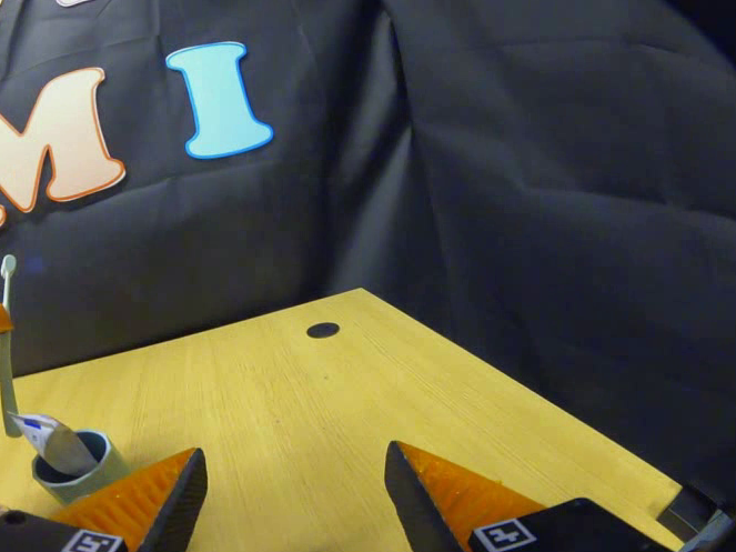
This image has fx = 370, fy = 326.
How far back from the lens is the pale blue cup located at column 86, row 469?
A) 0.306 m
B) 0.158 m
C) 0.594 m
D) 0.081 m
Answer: B)
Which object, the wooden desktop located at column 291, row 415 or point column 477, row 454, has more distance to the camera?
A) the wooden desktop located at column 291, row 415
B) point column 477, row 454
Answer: A)
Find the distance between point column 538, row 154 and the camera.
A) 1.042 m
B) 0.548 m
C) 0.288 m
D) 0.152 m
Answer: B)
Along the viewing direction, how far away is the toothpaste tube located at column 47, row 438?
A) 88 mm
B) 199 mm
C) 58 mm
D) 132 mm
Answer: D)
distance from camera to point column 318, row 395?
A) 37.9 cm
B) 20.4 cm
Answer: A)
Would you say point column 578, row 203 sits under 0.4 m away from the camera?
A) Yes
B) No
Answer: B)
